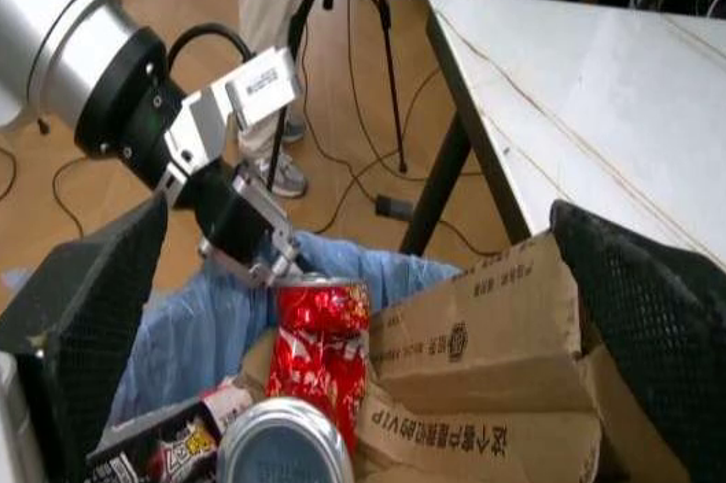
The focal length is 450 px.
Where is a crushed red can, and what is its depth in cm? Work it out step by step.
Location: (319, 357)
Opposite edges: (274, 356), (364, 366)
Size in pixels = sqrt((364 - 274)^2 + (366 - 356)^2) = 91 px
Physical size: about 4.7 cm
Distance from the camera = focal length * physical size / size in pixels = 450 * 4.7 / 91 = 23.2 cm
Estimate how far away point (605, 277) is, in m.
0.10
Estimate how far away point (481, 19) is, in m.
0.64
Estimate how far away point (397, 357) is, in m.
0.22
